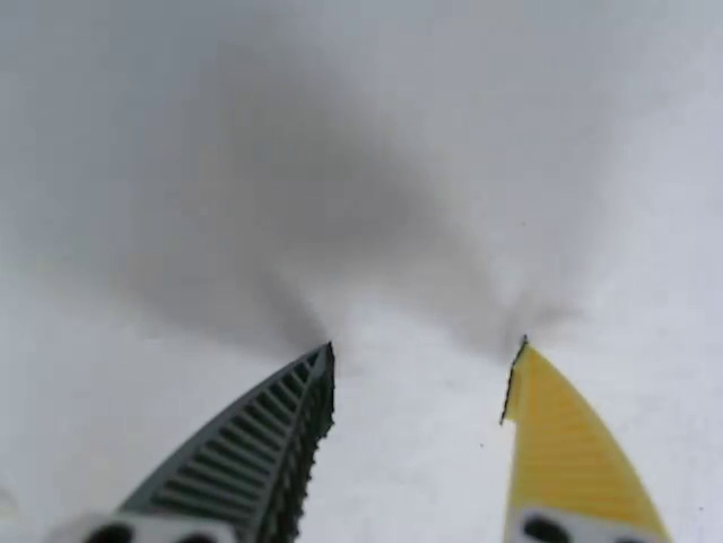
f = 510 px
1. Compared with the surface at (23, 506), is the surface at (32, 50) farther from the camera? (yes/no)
No.
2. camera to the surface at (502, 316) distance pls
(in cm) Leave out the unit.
11.8
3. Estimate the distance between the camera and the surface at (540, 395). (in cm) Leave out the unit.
11.0
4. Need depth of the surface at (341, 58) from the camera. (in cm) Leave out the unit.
9.9
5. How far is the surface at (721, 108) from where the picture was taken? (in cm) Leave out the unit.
10.6
